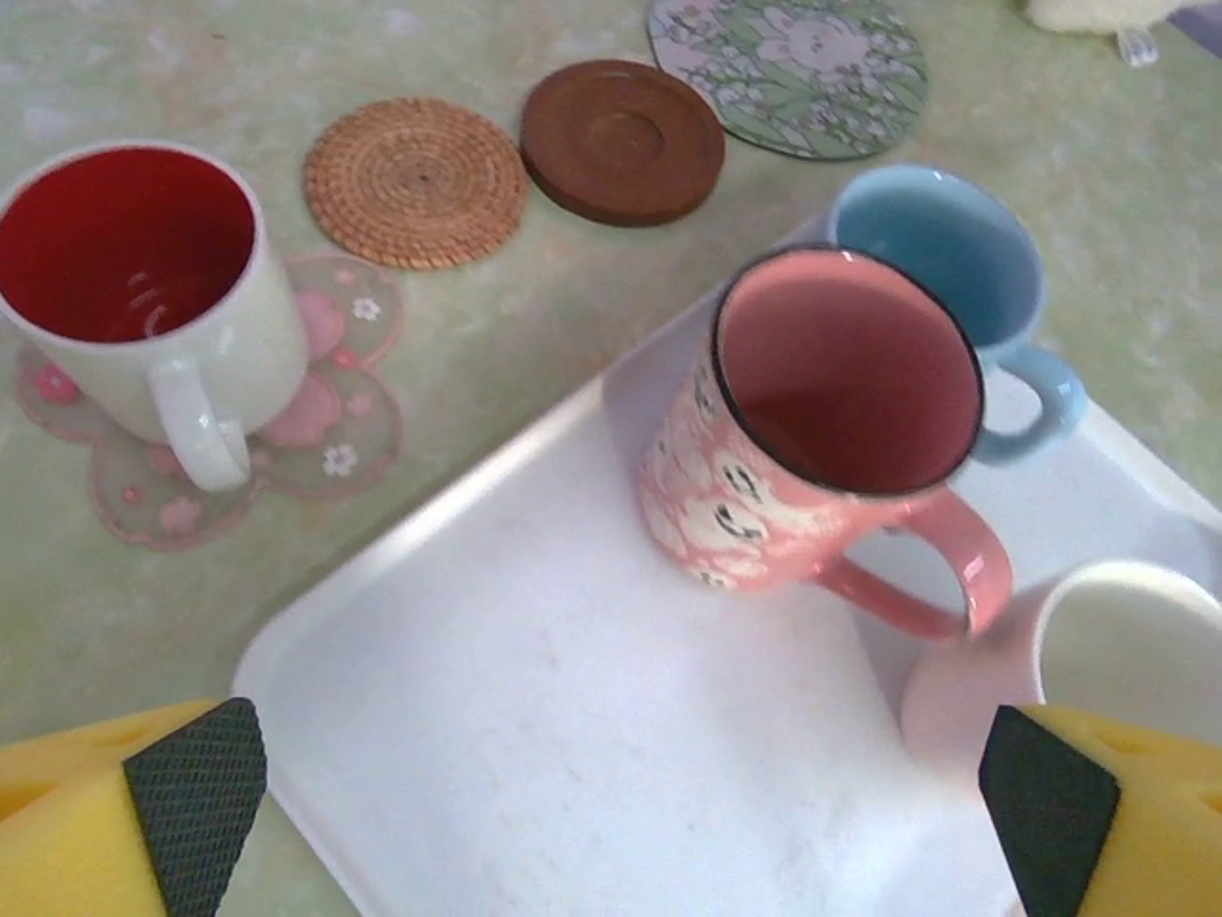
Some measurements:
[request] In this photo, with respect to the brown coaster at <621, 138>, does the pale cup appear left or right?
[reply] right
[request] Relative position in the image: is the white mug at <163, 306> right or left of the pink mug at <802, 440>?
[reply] left
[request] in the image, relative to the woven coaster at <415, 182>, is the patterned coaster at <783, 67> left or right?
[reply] right
